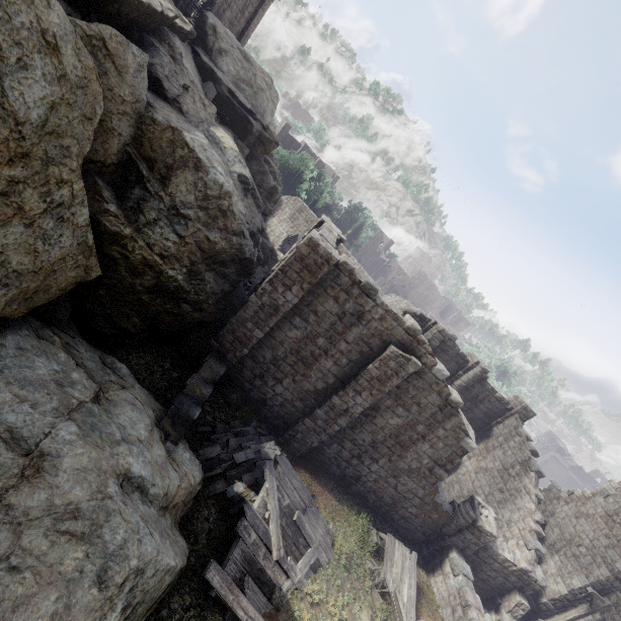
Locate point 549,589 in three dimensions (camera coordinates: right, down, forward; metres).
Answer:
(13.97, 16.25, 19.18)

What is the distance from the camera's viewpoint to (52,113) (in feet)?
20.8

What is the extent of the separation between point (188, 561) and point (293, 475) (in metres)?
3.85

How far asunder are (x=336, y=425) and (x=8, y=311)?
36.4ft

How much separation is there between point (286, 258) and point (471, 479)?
68.0 ft

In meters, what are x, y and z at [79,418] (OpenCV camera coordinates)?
(-5.01, 2.35, 7.07)

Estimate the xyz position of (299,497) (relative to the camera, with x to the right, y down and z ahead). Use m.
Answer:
(-0.37, 6.33, 11.06)

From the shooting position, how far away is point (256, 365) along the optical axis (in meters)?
13.4

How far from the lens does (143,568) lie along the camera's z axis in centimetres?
597

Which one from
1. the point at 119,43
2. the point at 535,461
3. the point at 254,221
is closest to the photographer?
the point at 119,43

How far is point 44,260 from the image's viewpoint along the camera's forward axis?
7053 millimetres

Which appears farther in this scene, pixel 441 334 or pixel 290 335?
pixel 441 334

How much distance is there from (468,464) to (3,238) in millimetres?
27239

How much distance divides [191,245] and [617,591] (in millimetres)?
27796

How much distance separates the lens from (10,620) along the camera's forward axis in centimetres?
464

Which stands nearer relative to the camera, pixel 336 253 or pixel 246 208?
pixel 336 253

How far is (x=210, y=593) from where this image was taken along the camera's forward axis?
303 inches

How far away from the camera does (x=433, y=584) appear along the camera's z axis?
48.8 feet

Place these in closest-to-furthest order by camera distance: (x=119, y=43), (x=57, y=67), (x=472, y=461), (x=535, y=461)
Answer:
(x=57, y=67), (x=119, y=43), (x=535, y=461), (x=472, y=461)

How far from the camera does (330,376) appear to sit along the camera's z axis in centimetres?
1314

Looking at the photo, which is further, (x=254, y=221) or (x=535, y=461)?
(x=535, y=461)

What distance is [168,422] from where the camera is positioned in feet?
29.7

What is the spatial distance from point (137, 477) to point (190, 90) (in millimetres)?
12377
